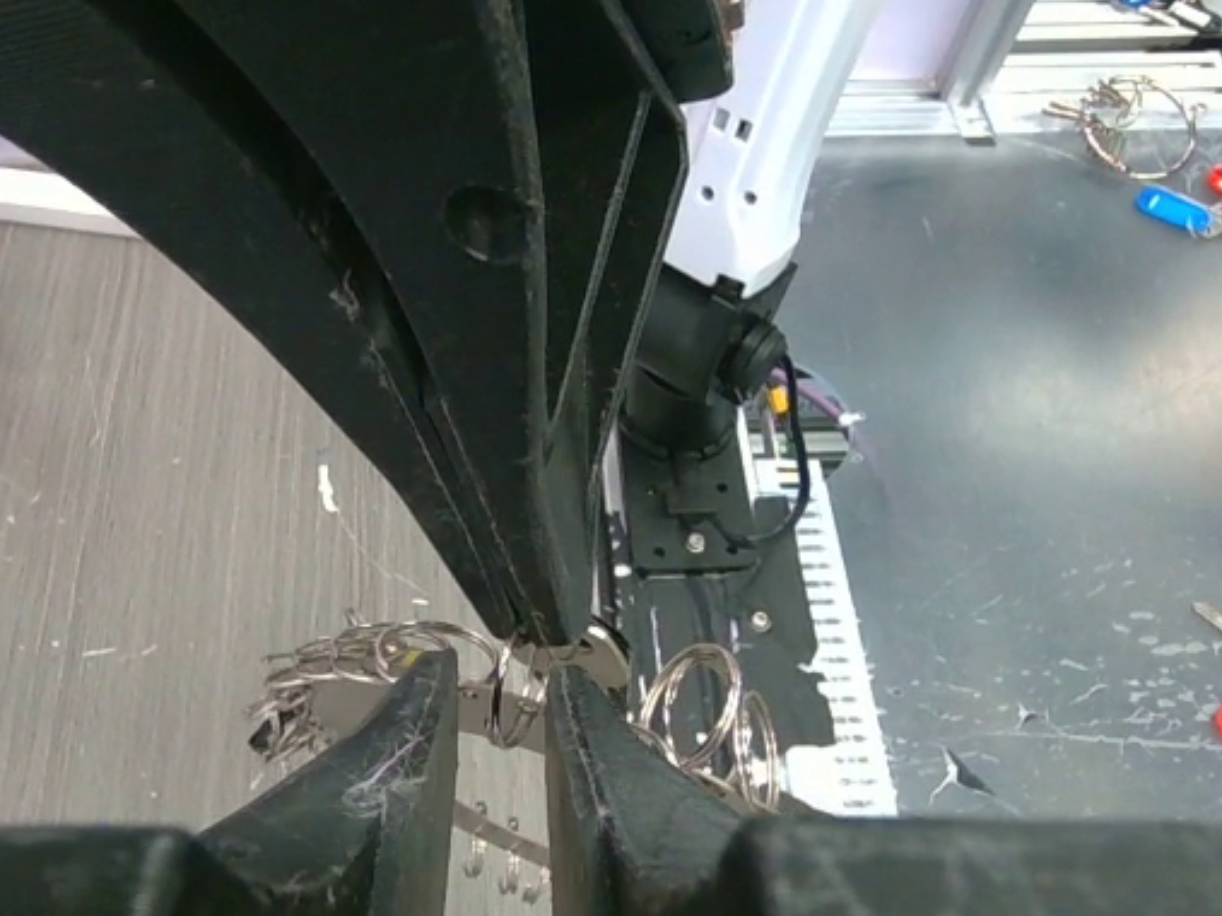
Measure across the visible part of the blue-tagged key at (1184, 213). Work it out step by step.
True size ≈ 5.6 cm
Endpoints: (1141, 195), (1221, 228)
Size in pixels = sqrt((1221 - 1141)^2 + (228 - 195)^2) = 87 px
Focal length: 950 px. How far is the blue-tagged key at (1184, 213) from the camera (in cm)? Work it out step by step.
Depth = focal length * true size / size in pixels = 950 * 5.6 / 87 = 61.1 cm
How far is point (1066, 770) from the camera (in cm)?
46.6
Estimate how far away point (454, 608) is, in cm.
50.8
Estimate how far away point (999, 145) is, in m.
0.679
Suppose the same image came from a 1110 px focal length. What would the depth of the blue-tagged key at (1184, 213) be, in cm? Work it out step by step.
Depth = focal length * true size / size in pixels = 1110 * 5.6 / 87 = 71.4 cm
